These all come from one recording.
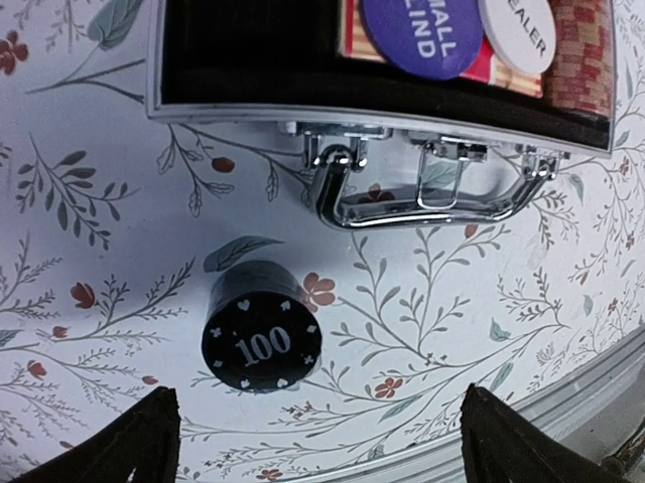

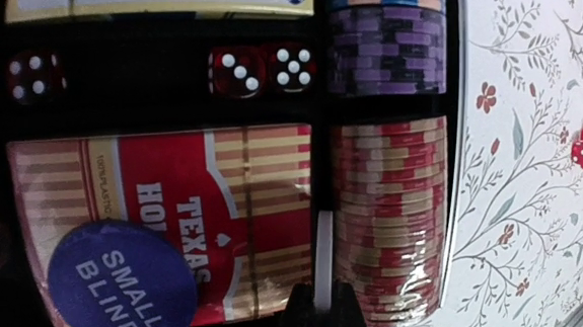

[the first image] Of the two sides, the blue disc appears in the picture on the right.
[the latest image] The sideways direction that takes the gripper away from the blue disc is right.
